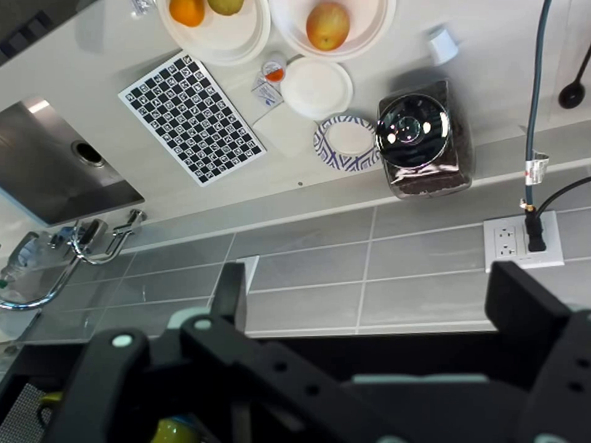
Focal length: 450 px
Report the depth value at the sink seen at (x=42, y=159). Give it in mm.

1288 millimetres

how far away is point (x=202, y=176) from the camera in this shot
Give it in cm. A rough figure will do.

111 centimetres

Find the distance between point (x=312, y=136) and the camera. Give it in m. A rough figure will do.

1.04 metres

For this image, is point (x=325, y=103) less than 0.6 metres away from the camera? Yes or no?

no

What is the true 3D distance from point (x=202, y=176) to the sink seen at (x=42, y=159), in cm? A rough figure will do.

54 centimetres

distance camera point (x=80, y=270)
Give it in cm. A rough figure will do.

144 centimetres

